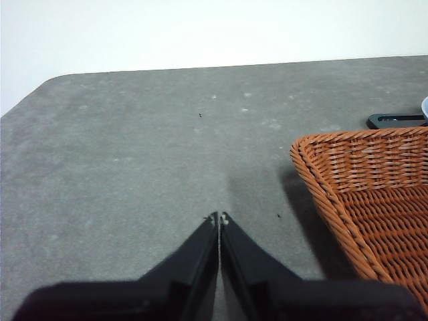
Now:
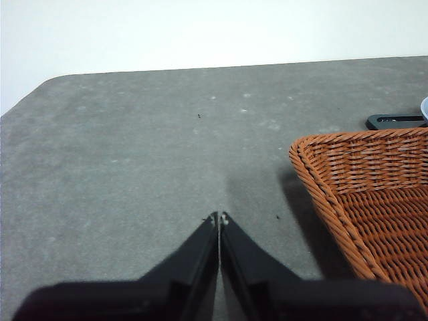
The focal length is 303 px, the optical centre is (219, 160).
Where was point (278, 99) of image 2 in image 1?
[279, 98]
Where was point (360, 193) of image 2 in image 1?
[361, 192]
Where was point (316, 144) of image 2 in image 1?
[317, 142]
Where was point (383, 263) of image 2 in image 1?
[384, 261]
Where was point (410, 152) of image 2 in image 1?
[411, 151]
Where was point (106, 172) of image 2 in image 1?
[108, 170]
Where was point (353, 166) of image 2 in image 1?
[354, 164]
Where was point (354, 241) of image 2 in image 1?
[355, 239]
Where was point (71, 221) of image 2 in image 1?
[73, 220]
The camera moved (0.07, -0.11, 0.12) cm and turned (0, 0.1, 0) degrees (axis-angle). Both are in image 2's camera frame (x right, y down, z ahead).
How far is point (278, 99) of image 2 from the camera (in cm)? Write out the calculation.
Same point in image 1: (279, 98)
Lens distortion: small
Corrected for the turn = (279, 98) rotated by (0, -0.1, 0) degrees = (278, 98)
Parallax in y = 98 - 99 = -1 px, too small to triangulate
Estimated depth ≈ 55.3 cm
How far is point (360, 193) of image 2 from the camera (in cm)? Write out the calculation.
Same point in image 1: (361, 192)
Lens distortion: small
Corrected for the turn = (361, 192) rotated by (0, -0.1, 0) degrees = (360, 192)
Parallax in y = 192 - 193 = -1 px, too small to triangulate
Estimated depth ≈ 31.4 cm
